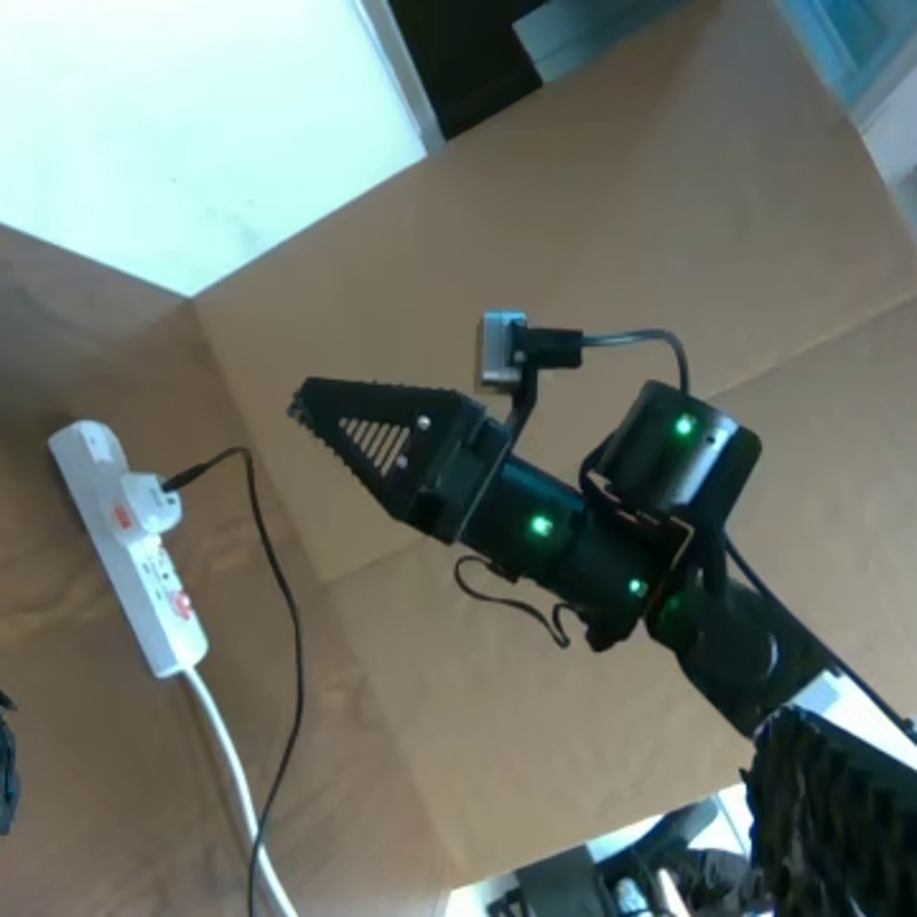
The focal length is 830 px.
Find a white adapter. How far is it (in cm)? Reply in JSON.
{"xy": [128, 508], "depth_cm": 61.0}
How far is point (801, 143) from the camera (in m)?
0.89
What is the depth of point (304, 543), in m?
1.06
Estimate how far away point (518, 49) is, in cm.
96.0
